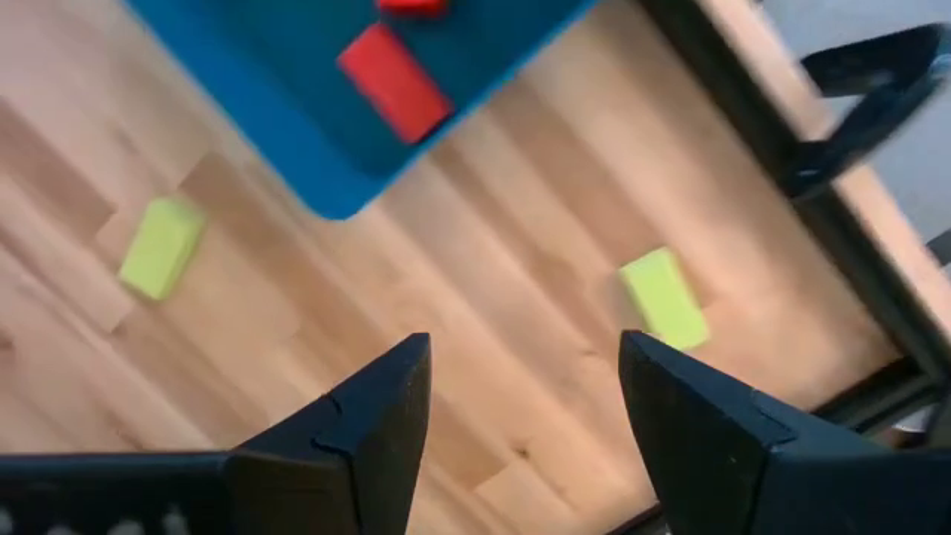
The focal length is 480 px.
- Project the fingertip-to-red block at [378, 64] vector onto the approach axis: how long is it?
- About 18.7 centimeters.
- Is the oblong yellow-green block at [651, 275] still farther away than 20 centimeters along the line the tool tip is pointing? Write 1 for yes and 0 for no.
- 0
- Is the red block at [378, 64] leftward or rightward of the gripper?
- Left, no doubt.
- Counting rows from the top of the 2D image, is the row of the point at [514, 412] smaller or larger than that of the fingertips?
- The row number is larger for the point at [514, 412].
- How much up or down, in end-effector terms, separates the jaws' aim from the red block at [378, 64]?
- Estimate: 6.8 centimeters up.
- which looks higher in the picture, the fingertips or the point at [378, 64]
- In the picture, the point at [378, 64] appears higher than the fingertips.
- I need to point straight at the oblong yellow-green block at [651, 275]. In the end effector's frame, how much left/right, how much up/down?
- In the end effector's frame, pointing the fingers straight at the oblong yellow-green block at [651, 275] calls for a shift of 8.8 centimeters right and 4.8 centimeters down.
